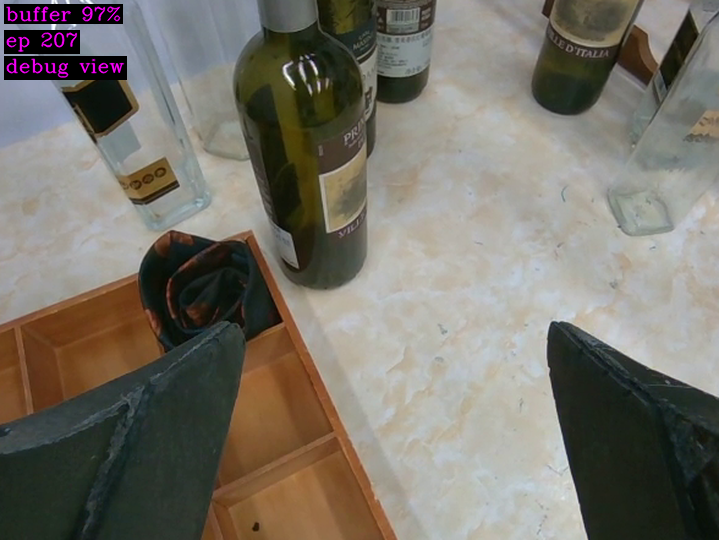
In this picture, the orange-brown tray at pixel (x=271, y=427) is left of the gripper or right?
left

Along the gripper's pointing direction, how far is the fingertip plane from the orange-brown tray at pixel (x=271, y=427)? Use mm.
73

